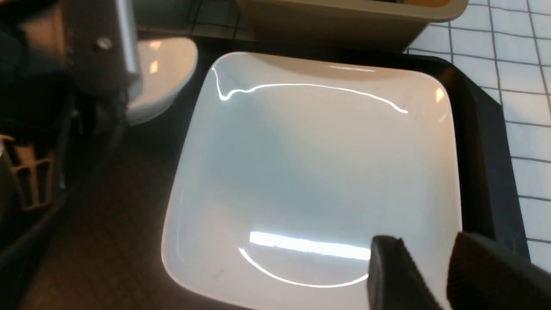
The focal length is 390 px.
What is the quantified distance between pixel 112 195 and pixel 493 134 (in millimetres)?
346

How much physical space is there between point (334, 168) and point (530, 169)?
7.37 inches

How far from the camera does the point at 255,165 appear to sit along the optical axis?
363 mm

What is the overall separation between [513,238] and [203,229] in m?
0.251

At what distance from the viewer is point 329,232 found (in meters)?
0.335

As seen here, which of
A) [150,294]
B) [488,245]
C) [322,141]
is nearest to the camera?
[488,245]

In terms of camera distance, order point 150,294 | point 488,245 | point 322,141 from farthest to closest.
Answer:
point 322,141 → point 150,294 → point 488,245

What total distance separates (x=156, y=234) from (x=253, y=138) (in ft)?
0.404

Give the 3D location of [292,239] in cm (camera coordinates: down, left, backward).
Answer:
(6.6, -0.8, -33.2)

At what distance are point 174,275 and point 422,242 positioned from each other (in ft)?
0.677

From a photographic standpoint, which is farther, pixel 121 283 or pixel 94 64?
pixel 121 283

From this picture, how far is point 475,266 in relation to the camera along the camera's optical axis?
0.094m

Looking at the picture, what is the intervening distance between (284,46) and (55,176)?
0.265 meters

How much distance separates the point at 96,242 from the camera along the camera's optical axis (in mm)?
329

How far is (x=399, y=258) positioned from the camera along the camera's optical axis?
95 mm

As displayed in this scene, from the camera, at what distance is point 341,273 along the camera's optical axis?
32.0 cm

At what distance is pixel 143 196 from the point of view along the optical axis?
34.8 centimetres

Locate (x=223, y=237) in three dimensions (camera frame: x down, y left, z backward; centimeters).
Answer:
(6.4, 5.1, -33.2)

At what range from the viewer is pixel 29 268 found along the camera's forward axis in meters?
0.319

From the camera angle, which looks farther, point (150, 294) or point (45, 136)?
point (150, 294)

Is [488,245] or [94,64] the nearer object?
[488,245]

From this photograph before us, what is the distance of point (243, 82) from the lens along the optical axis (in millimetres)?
391

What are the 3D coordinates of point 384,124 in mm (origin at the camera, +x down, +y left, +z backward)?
(-37, -99, -384)
